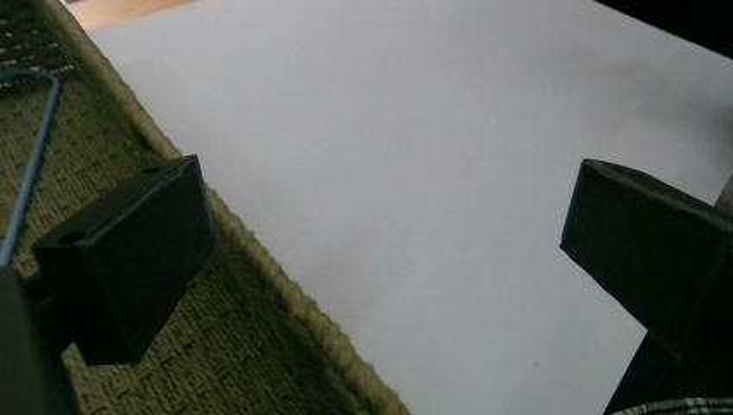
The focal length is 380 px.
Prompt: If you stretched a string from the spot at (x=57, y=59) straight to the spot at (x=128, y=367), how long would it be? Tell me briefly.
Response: That's roughly 257 millimeters.

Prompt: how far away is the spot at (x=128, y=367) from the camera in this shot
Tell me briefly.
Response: Approximately 181 millimeters.

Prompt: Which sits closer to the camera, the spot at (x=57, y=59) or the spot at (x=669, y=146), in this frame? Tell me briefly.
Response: That would be the spot at (x=57, y=59).

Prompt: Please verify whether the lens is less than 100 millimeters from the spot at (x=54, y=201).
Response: no

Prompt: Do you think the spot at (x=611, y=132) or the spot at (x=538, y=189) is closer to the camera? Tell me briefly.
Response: The spot at (x=538, y=189) sits closer.

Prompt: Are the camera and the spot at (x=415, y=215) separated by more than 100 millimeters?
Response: yes

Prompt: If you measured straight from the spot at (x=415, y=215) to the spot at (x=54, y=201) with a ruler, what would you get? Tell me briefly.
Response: Around 232 millimeters.

